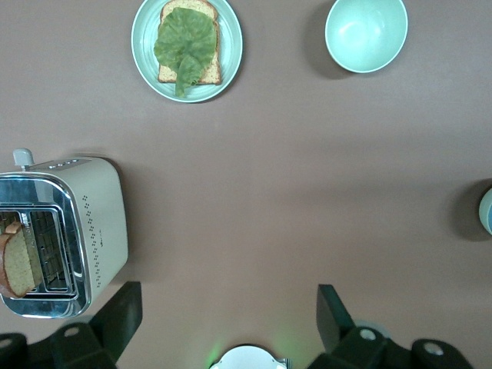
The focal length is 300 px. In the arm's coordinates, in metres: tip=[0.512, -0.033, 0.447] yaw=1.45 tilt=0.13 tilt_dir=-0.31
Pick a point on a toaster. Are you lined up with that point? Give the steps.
Toaster: at (65, 200)
Spot straight below the gripper: (248, 170)
Error right in the image ~ -0.272 m
Error up in the image ~ -0.014 m
Image right, in the arm's axes = (cos(yaw), sin(yaw)) = (cos(1.45), sin(1.45)) = (0.121, 0.993)
Image up, in the arm's axes = (-sin(yaw), cos(yaw)) = (-0.993, 0.121)
Move = error right * image right + error up * image up = -0.272 * (0.121, 0.993) + (-0.014) * (-0.993, 0.121) = (-0.019, -0.272) m
New position = tip + move = (0.512, -0.033) + (-0.019, -0.272) = (0.493, -0.305) m
Length of the move = sqrt((-0.019)**2 + (-0.272)**2) = 0.273 m
Lined up (within 0.02 m)? 0.273 >= 0.02, so no
